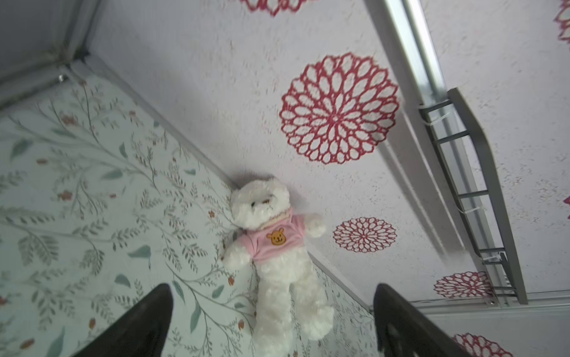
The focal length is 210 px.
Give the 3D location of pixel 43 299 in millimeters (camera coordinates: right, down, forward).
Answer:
(-263, 124, 216)

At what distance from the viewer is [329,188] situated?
1.670ft

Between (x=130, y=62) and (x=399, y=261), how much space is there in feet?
2.704

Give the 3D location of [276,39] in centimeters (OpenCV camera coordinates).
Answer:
(-1.4, -20.1, 31.9)

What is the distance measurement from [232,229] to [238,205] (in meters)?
0.052

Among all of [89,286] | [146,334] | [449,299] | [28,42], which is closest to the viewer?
[146,334]

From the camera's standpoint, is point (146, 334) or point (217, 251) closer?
point (146, 334)

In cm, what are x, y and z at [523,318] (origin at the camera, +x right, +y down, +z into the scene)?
(70.3, 38.6, 65.7)

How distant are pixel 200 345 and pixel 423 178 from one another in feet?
1.661

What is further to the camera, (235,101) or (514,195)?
(514,195)

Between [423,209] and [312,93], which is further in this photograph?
[423,209]

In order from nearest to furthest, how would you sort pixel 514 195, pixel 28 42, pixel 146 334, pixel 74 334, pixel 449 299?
1. pixel 146 334
2. pixel 74 334
3. pixel 28 42
4. pixel 514 195
5. pixel 449 299

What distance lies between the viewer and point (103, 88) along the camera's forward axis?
0.344 metres

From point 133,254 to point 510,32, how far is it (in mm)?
588

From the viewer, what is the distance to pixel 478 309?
0.705 metres

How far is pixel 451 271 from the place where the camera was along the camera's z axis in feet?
2.140

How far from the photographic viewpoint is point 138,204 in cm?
32.2

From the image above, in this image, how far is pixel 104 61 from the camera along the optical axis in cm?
37.0

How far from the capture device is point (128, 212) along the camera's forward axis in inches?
12.12

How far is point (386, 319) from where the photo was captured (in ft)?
0.273

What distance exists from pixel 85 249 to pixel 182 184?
16.6 centimetres

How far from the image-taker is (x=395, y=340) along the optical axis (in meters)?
0.078

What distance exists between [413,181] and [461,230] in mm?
210
